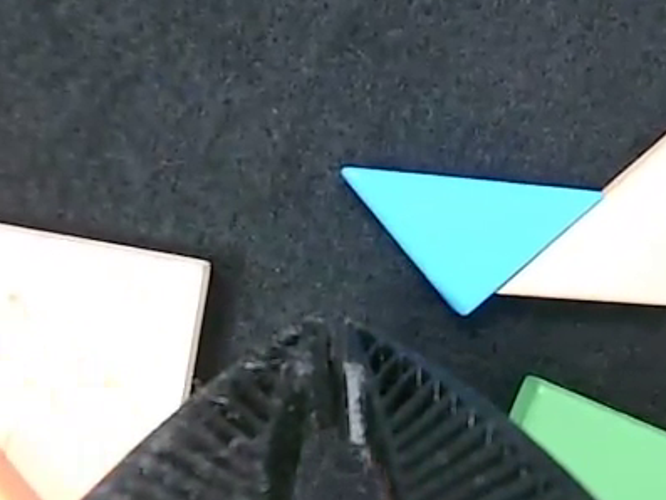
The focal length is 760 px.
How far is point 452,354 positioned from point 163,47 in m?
0.079

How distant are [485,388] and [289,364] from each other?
1.88 inches

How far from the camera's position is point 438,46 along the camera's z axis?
0.464 feet

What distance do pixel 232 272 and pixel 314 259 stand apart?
0.016 metres

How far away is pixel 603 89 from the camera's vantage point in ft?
0.467

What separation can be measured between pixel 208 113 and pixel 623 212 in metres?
0.078

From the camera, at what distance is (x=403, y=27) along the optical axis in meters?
0.141

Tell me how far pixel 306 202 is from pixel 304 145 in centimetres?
1.1

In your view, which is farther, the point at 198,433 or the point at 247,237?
the point at 247,237

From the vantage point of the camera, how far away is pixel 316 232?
144 mm

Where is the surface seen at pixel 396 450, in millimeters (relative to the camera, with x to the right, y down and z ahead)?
(8, 26, 100)

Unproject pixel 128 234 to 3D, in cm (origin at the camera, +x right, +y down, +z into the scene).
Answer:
(-3.8, -0.3, 14.4)

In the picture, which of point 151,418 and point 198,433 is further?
point 151,418

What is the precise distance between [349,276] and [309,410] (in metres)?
0.034

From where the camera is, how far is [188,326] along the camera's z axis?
0.473 feet

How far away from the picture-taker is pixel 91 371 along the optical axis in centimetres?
14.5

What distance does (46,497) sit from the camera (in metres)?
0.147

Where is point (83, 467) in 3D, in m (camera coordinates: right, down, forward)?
(-0.046, 0.040, 0.146)

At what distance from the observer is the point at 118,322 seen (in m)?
0.144

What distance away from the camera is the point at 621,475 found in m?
0.139
